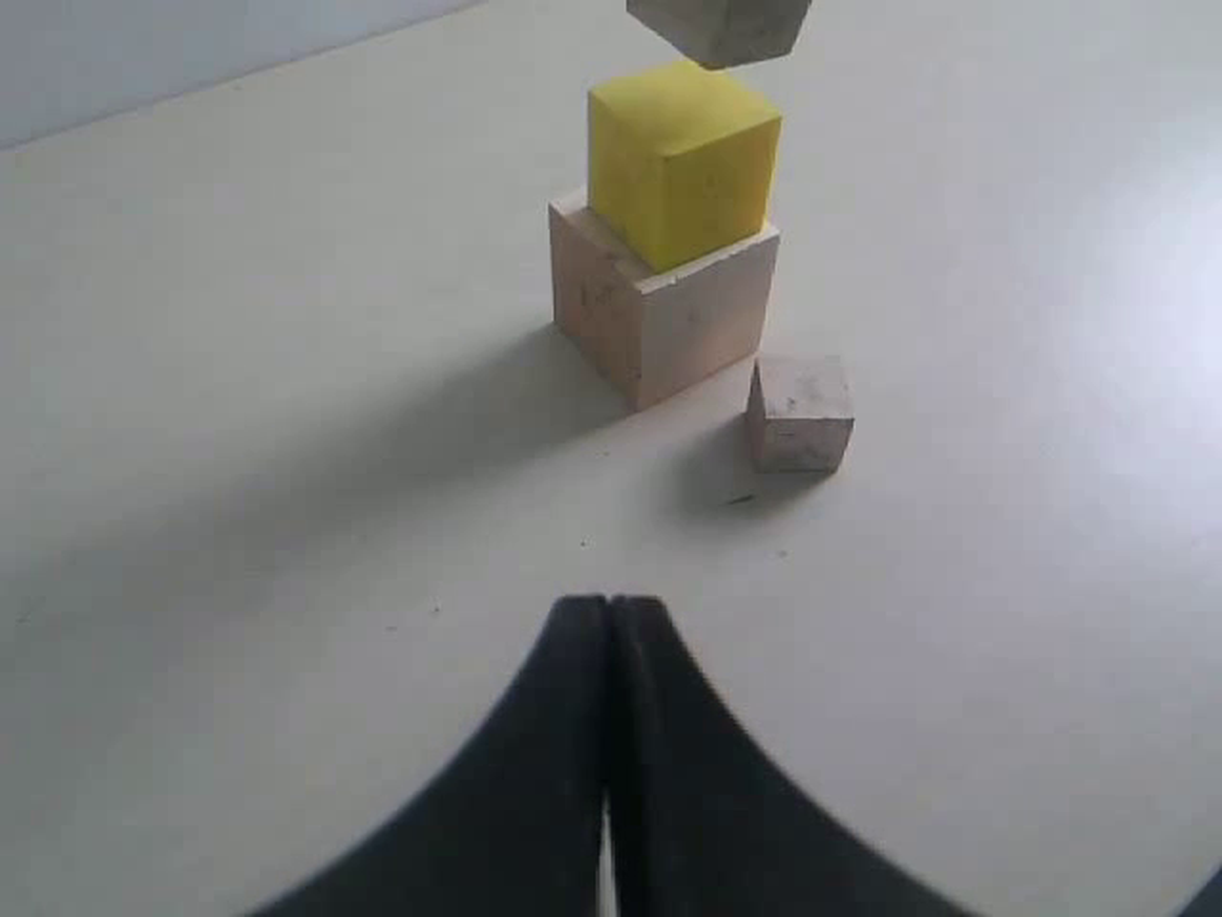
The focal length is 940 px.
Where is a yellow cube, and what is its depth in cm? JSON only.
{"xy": [684, 138], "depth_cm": 38.0}
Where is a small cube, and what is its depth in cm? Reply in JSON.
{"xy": [799, 409], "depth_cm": 42.1}
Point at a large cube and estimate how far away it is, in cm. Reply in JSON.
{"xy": [655, 333], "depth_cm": 43.3}
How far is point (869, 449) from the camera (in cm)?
45.7
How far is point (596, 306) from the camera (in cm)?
45.4
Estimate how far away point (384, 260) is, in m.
0.544
